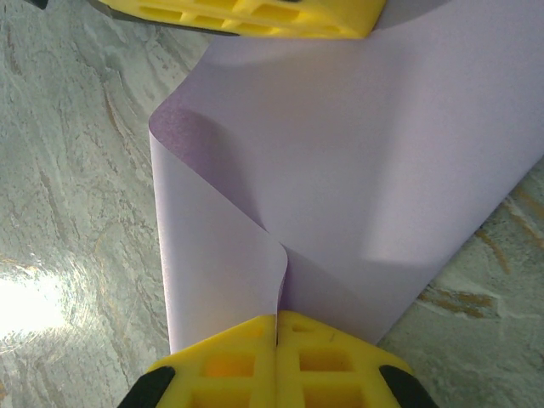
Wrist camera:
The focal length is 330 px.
[INFO] more distant of the surface at (114, 342) / the surface at (310, 68): the surface at (114, 342)
[INFO] measured depth of the surface at (128, 61): 135 mm
[INFO] the surface at (11, 199) z-depth: 179 mm
[INFO] viewer distance to the surface at (476, 337): 74 mm
[INFO] sensor-to-surface at (199, 336) distance: 110 mm
[INFO] the surface at (40, 381) z-depth: 161 mm
[INFO] distance the surface at (199, 336) to the surface at (310, 68): 91 mm
